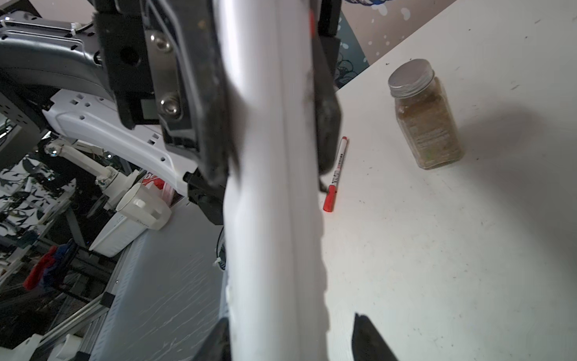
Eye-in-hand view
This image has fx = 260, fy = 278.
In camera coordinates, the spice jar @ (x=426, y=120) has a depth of 27.4 centimetres.
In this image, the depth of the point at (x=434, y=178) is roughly 31.0 centimetres.
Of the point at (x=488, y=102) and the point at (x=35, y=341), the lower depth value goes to the point at (x=488, y=102).
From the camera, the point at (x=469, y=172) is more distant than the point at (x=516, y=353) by 10.1 centimetres.
